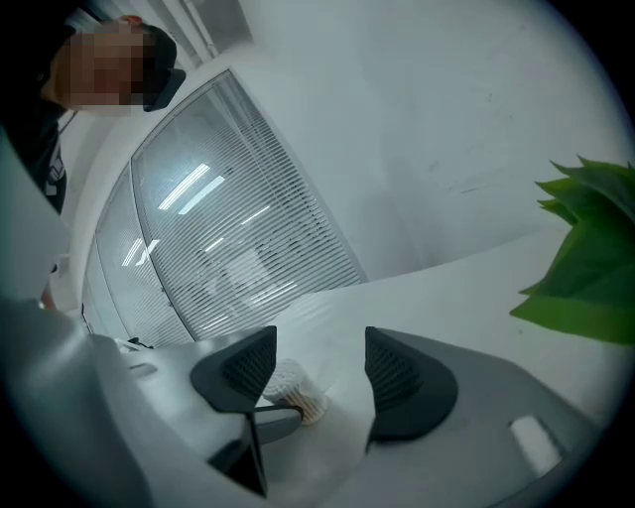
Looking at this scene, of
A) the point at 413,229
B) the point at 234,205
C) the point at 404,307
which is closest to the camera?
the point at 404,307

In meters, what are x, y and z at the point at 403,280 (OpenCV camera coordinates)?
(0.198, 0.067, 0.317)

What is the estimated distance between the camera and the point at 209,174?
0.68 meters

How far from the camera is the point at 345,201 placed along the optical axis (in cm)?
67.0

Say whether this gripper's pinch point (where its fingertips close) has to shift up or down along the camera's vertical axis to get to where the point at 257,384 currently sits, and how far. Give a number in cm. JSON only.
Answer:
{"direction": "down", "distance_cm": 2.4}

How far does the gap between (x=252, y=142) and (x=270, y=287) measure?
778 millimetres

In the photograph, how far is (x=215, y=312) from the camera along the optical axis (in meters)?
0.74

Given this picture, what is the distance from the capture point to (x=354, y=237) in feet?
2.25

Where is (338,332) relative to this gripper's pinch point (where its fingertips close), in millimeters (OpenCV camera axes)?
(50, 112, 173)

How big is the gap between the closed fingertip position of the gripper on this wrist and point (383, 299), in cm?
25.0

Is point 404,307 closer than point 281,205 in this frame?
Yes

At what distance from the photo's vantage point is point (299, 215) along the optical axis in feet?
2.29

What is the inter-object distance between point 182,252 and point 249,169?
0.63 m

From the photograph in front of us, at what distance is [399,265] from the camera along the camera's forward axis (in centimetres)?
68.7

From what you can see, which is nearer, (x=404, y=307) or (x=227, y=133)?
(x=404, y=307)

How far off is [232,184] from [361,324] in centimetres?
83.8

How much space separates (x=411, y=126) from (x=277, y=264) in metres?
0.75

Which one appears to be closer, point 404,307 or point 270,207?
point 404,307

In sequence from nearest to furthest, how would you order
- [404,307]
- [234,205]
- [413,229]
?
[404,307]
[413,229]
[234,205]

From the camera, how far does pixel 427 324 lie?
0.561 feet

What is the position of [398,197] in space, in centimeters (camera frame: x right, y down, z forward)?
(36.1, -24.0, 60.4)

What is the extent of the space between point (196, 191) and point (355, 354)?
1.02 m

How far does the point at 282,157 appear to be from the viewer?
0.67 m

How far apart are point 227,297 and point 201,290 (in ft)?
0.60

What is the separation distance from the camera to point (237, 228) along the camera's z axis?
0.70 metres

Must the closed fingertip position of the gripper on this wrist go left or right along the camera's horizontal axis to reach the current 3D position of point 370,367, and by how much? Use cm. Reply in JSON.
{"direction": "right", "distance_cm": 4.2}

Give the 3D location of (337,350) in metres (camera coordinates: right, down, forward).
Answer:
(0.035, 0.172, 0.231)
